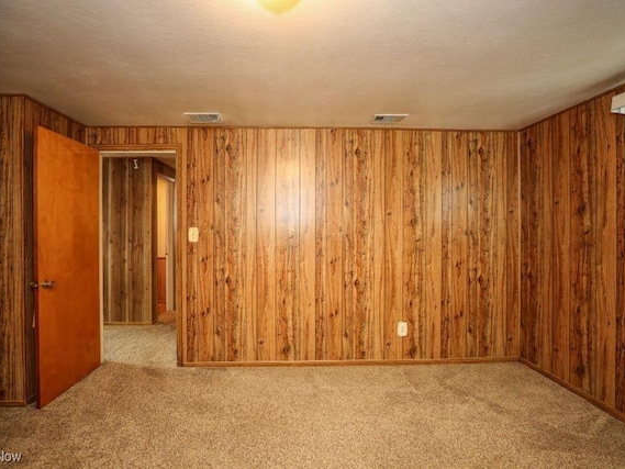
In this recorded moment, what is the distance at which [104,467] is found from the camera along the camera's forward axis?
1.86m

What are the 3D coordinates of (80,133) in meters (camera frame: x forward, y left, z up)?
(3.23, 2.27, 0.99)

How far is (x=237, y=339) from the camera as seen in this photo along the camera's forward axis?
3308 millimetres

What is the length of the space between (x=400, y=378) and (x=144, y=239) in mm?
4038

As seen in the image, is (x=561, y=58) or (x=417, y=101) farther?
(x=417, y=101)

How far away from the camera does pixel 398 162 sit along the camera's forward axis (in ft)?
11.0

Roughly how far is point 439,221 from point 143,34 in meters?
2.90

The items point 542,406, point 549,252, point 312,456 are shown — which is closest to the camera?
point 312,456

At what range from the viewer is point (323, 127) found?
3.32 m

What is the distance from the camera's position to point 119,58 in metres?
1.97

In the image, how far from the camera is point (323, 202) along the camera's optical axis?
3.34 metres

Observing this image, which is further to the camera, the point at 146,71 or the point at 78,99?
the point at 78,99

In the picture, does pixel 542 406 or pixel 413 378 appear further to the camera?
pixel 413 378

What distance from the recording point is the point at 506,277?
135 inches

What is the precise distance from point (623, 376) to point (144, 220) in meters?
5.53

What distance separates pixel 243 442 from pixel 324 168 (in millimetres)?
2407

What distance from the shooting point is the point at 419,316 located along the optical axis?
133 inches

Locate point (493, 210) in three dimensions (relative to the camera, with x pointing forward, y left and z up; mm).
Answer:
(3433, -1883, 252)

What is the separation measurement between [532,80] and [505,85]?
0.16 m

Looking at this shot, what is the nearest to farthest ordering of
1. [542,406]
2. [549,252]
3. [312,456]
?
1. [312,456]
2. [542,406]
3. [549,252]

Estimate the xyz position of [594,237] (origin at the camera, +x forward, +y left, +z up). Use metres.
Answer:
(2.56, -2.19, -0.02)

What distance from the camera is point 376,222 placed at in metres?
3.36

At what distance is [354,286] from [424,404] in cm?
121
